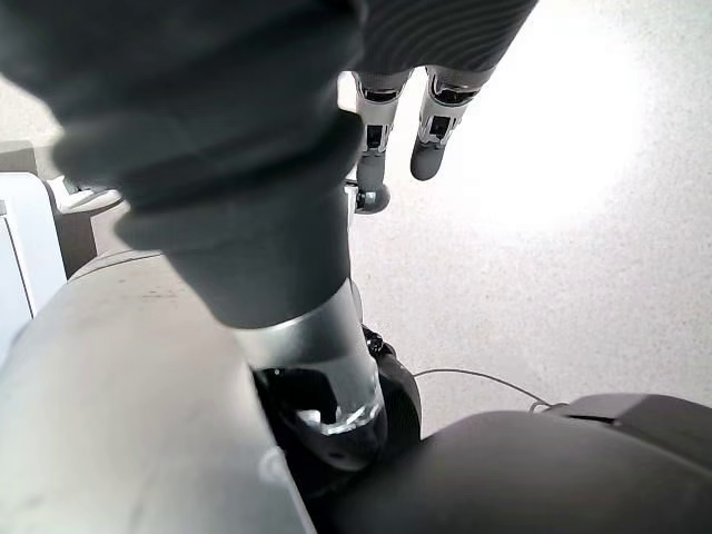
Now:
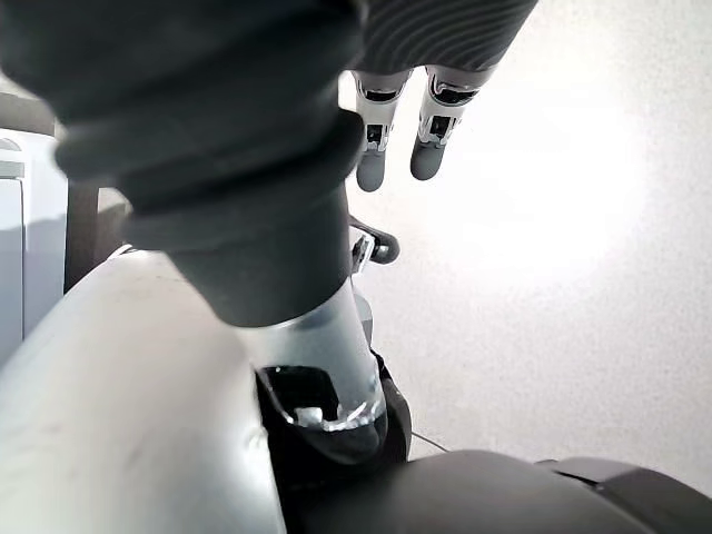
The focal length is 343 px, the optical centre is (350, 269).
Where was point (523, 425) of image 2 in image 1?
[568, 345]
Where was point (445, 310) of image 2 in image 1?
[453, 247]
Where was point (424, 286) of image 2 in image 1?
[425, 228]
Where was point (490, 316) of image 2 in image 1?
[501, 239]
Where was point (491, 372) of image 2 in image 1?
[518, 298]
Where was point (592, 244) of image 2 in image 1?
[590, 130]
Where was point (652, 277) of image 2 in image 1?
[666, 146]
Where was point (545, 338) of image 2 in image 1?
[567, 246]
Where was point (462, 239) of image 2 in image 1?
[450, 167]
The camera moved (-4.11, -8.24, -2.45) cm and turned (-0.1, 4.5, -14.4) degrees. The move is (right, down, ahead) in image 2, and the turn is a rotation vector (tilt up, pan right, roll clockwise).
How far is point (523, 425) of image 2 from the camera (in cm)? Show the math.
Same point in image 1: (568, 345)
Lens distortion: small
Corrected for the turn = (568, 345) rotated by (0.1, -4.5, 14.4) degrees = (508, 388)
Disparity in y = 388 - 425 = -37 px
Pixels from centre = 388 - 269 = 119 px
Depth = (focal length · move down - pixels from centre · move ahead) / disparity = (343 · (-8.24) - 119 · (-2.45)) / (-37) = (-2826.32 - (-291.55)) / (-37) = -2534.77 / (-37) = 68.5 cm
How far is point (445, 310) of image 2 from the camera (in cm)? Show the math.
Same point in image 1: (453, 247)
Lens distortion: small
Corrected for the turn = (453, 247) rotated by (0.1, -4.5, 14.4) degrees = (427, 269)
Disparity in y = 269 - 310 = -41 px
Pixels from centre = 269 - 269 = 0 px
Depth = (focal length · move down - pixels from centre · move ahead) / disparity = (343 · (-8.24) - 0 · (-2.45)) / (-41) = (-2826.32 - 0) / (-41) = -2826.32 / (-41) = 68.9 cm
